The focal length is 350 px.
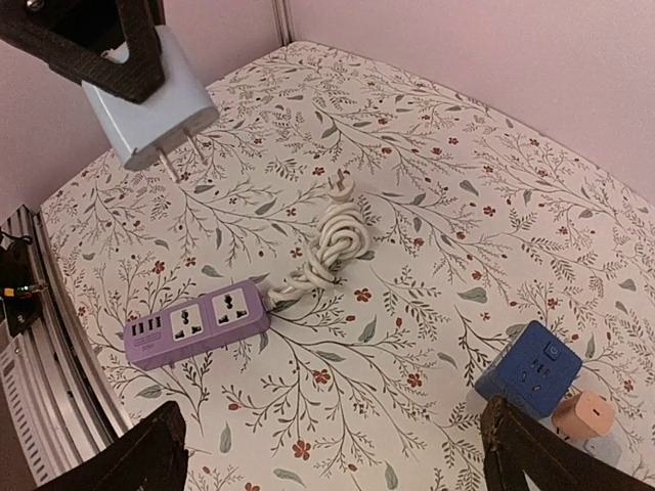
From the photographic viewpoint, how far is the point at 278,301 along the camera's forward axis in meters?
0.364

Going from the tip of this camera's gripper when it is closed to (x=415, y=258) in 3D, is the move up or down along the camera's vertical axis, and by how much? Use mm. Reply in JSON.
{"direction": "up", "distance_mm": 36}

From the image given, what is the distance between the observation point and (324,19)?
67.8 centimetres

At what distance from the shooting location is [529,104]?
488mm

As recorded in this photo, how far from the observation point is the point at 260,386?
31.6cm

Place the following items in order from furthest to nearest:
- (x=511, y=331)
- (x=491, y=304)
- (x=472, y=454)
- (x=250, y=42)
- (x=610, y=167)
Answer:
(x=250, y=42), (x=610, y=167), (x=491, y=304), (x=511, y=331), (x=472, y=454)

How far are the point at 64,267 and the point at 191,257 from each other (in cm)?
22.6

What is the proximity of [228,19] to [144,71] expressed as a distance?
2.400 feet

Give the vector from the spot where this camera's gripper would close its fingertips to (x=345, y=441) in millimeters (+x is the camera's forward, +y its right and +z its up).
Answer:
(186, 13, -125)

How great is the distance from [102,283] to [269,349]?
0.256 metres

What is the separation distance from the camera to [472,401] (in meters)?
0.287

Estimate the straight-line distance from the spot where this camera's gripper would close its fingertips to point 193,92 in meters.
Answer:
0.118

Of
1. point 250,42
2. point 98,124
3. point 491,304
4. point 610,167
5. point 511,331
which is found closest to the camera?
point 511,331

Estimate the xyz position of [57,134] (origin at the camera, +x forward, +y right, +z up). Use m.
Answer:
(0.514, -0.526, 0.212)

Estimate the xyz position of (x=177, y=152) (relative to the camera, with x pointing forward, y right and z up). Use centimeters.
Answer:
(53.9, -25.5, 15.3)

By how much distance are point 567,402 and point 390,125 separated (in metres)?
0.453

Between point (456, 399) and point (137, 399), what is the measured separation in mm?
325

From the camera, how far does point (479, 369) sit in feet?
1.001

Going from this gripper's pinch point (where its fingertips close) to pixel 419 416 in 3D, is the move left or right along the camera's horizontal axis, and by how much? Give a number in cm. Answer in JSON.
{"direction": "right", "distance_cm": 8.1}

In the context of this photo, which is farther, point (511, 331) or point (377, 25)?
point (377, 25)

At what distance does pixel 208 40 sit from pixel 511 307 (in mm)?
765

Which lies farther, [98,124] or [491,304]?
[98,124]

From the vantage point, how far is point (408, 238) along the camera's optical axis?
0.400 metres

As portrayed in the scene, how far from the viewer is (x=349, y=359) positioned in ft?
1.067

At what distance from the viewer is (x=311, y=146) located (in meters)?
0.510

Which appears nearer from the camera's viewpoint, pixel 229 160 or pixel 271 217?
pixel 271 217

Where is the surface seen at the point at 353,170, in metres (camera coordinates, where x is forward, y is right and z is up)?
(0.472, 0.034, 0.100)
